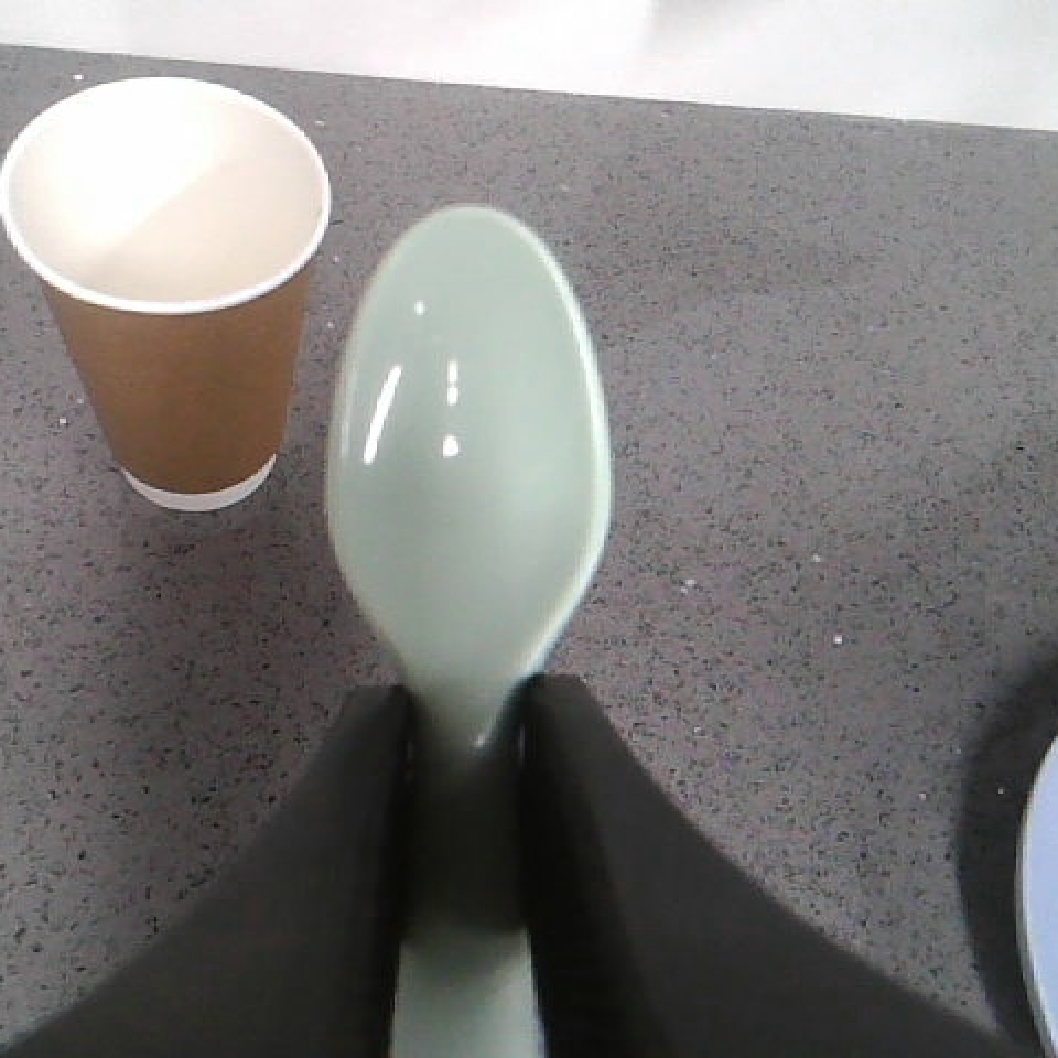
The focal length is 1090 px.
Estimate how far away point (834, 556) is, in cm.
42.7
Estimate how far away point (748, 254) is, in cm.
50.8
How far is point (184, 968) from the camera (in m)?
0.068
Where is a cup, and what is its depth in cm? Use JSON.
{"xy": [164, 199], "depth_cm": 34.2}
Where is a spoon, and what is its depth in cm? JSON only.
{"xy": [468, 441], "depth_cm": 12.5}
